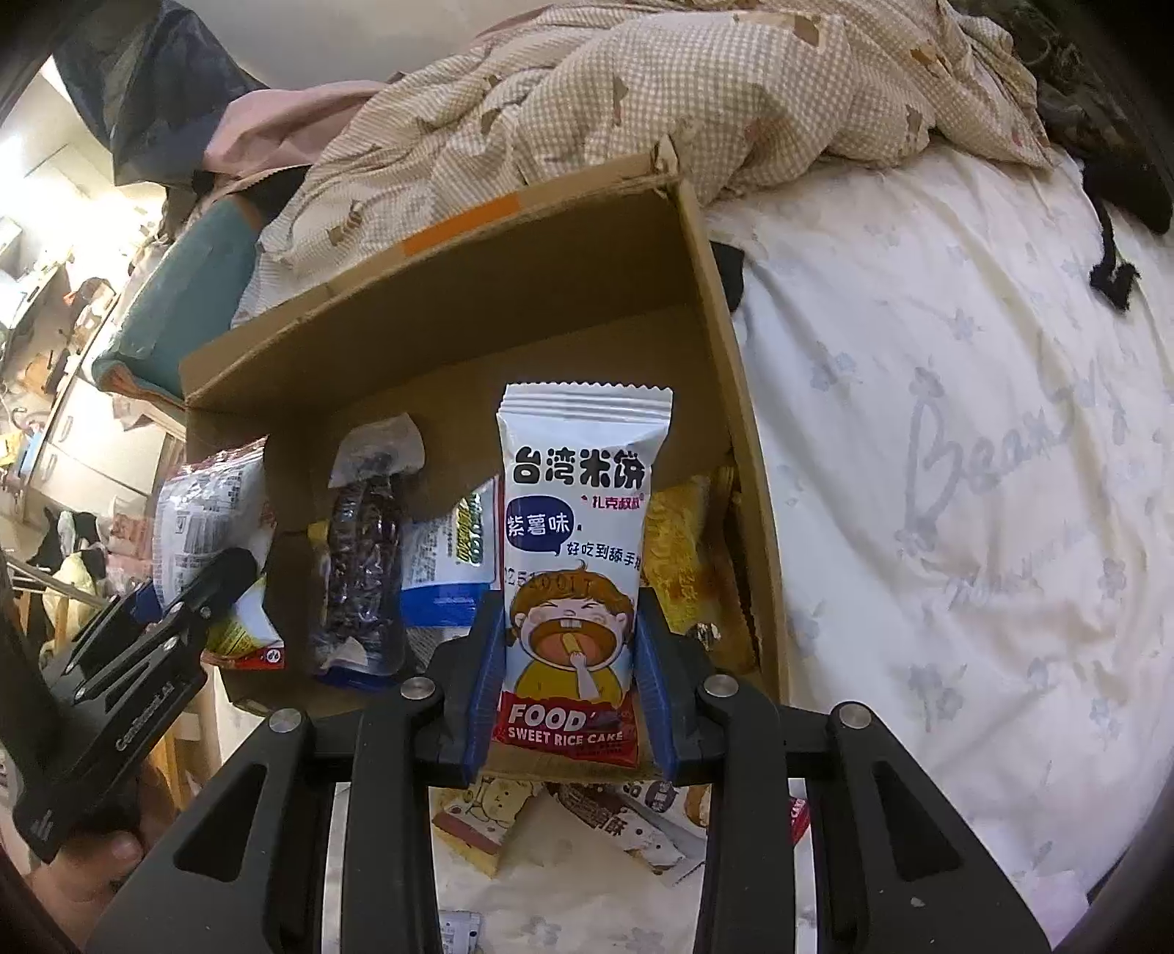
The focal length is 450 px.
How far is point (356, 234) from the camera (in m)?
0.464
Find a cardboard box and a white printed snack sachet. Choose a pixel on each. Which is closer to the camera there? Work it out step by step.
Cardboard box: at (585, 276), depth ≈ 17.0 cm
White printed snack sachet: at (580, 448), depth ≈ 9.9 cm
Comparison: 9.9 < 17.0
Closer to the camera: white printed snack sachet
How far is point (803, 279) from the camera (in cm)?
24.0
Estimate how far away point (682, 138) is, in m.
0.241
